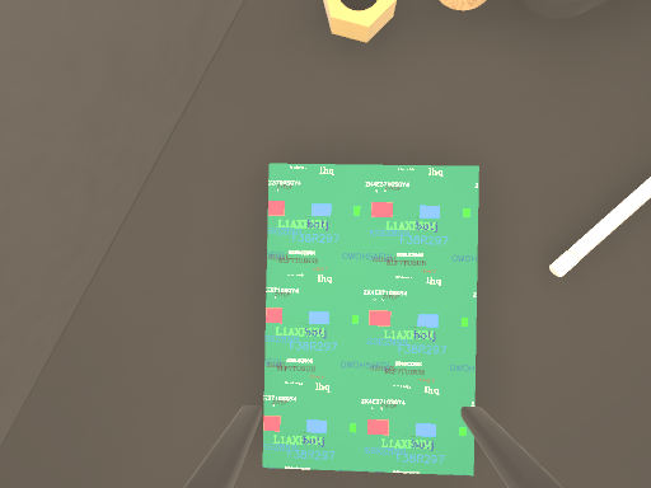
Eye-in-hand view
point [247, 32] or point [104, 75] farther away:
point [104, 75]
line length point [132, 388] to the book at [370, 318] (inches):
6
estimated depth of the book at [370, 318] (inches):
10
